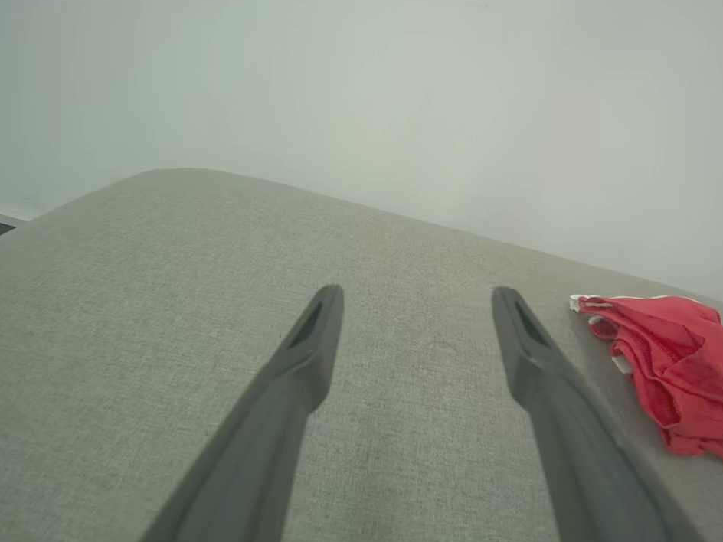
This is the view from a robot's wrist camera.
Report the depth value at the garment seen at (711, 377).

About 201 mm.

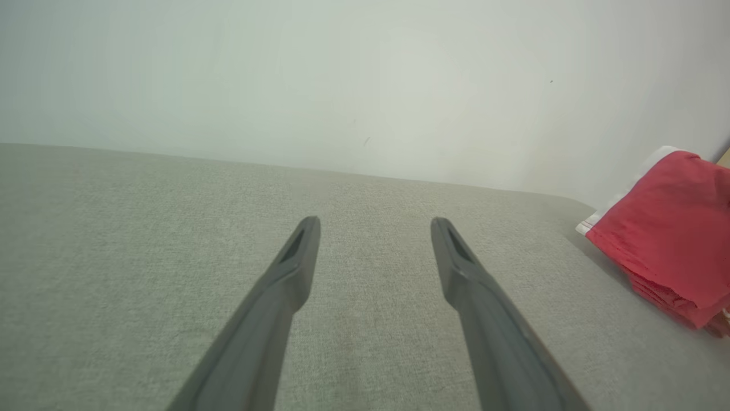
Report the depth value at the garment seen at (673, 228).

About 295 mm.

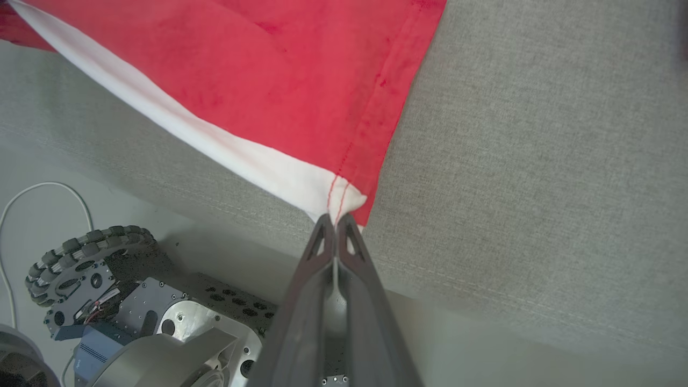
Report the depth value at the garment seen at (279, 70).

About 169 mm.

